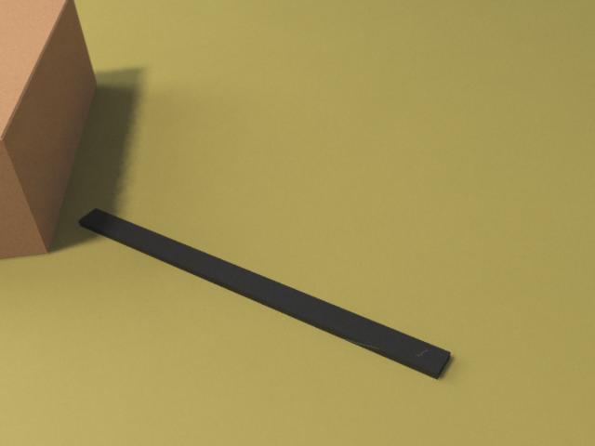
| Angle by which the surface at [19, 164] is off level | 90 degrees |
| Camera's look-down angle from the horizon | 38 degrees |
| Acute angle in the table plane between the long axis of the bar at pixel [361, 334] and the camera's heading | 54 degrees |
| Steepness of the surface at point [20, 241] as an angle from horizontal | 90 degrees |
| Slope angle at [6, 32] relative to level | 0 degrees |
